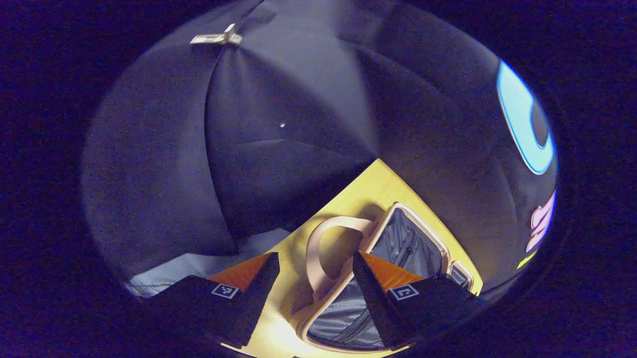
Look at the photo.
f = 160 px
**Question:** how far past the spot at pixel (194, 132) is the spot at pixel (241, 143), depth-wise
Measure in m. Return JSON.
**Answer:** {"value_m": 0.094}

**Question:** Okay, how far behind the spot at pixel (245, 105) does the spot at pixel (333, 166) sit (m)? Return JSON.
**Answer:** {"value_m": 0.214}

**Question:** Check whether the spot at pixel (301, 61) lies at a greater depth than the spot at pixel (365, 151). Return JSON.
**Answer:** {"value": false}

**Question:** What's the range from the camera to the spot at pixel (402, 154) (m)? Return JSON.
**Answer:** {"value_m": 0.385}

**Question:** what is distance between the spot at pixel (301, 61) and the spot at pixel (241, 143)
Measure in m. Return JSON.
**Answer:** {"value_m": 0.236}

